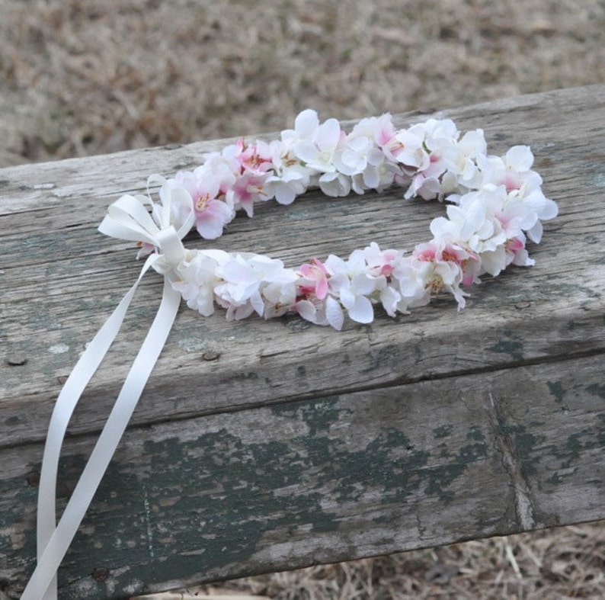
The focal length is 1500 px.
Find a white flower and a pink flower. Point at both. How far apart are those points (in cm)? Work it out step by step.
White flower: at (249, 282), depth ≈ 68.5 cm
Pink flower: at (206, 203), depth ≈ 76.3 cm
Offset in the image plane ≈ 4.8 cm
Depth offset = 76.3 − 68.5 = 7.8 cm
Straight-line distance = √(offset in the image plane² + depth offset²) = √(4.8² + 7.8²) = 9.2 cm
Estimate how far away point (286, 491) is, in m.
0.682
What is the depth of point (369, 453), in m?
0.683
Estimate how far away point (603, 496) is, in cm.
70.4
